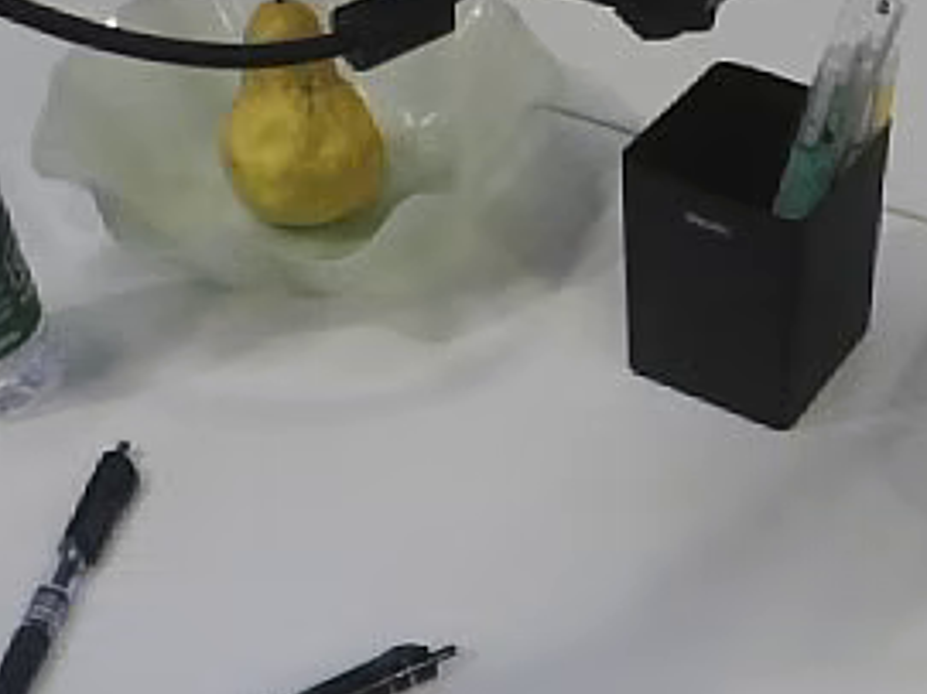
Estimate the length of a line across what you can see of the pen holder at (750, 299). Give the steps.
Actual span ≈ 12.6 cm
Opposite edges: (728, 409), (765, 72)
Span in pixels = √((765 − 728)² + (409 − 72)²) = 339 px
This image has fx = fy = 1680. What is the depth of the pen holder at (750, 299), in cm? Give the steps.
Distance from the camera = focal length × actual span / span in pixels = 1680 × 12.6 / 339 = 62.4 cm
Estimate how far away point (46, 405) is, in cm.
66.1
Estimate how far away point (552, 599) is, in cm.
59.1
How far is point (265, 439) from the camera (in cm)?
64.7
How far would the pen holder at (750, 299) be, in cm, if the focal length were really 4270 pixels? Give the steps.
Distance from the camera = focal length × actual span / span in pixels = 4270 × 12.6 / 339 = 158.7 cm
